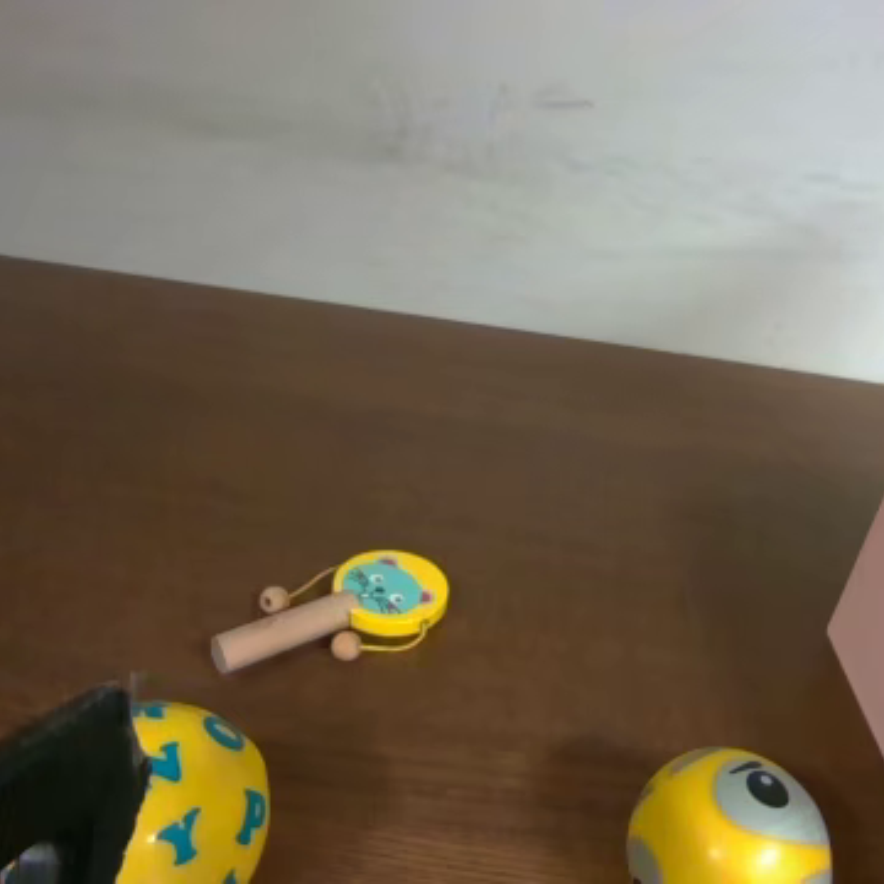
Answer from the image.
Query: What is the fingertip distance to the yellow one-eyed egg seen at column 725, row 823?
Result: 15 centimeters
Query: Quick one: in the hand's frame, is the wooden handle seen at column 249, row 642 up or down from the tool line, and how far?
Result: 13 centimeters down
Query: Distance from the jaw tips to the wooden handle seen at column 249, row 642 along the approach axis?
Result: 17 centimeters
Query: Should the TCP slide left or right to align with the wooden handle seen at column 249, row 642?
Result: Left
